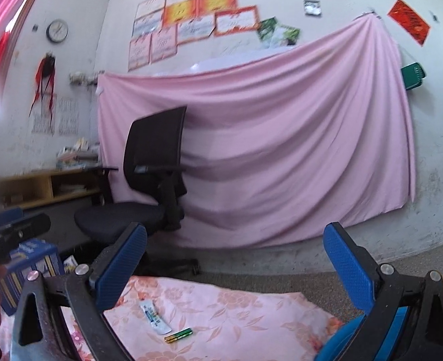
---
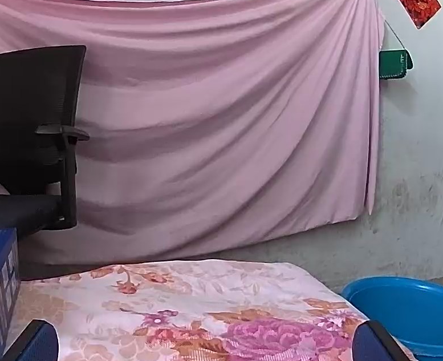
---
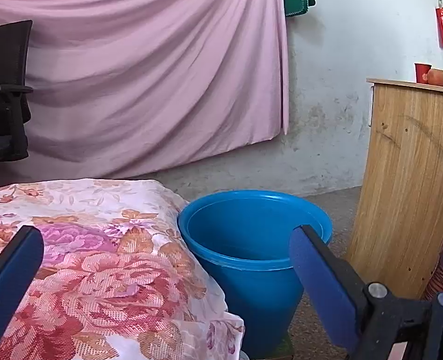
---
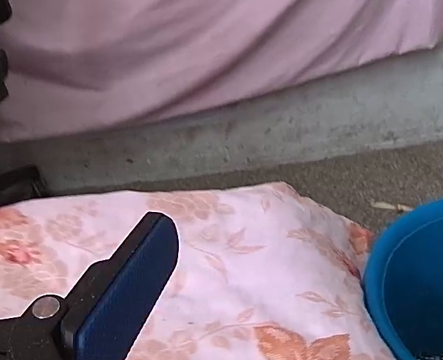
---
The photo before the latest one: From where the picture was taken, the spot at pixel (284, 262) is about 36.2cm away.
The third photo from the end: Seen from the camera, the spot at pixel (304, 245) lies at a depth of 145.4cm.
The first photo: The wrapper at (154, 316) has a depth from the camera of 25.4cm.
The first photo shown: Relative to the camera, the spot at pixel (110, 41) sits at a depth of 120.6cm.
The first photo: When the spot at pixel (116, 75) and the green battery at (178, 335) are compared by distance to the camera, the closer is the green battery at (178, 335).
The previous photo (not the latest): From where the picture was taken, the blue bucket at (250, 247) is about 61.2cm away.
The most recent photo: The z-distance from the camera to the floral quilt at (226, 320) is 26.4cm.
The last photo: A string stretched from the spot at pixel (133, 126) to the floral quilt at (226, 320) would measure 95.1cm.
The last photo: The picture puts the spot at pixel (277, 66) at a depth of 104.5cm.
